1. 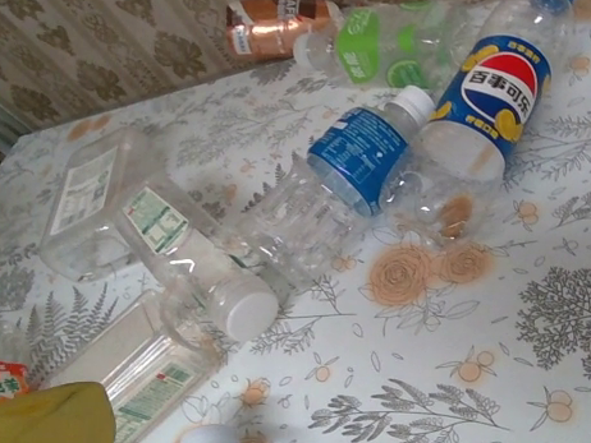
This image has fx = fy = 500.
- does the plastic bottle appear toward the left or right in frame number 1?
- Right
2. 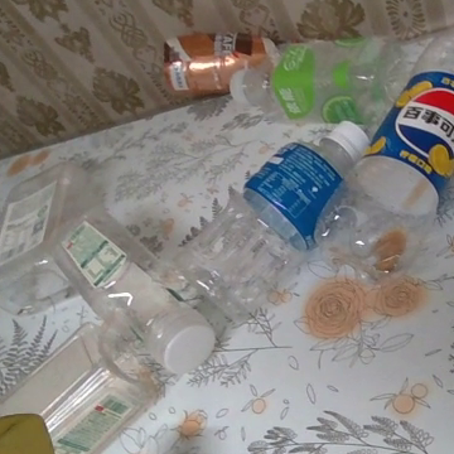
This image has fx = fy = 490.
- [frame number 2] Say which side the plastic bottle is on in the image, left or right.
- Right
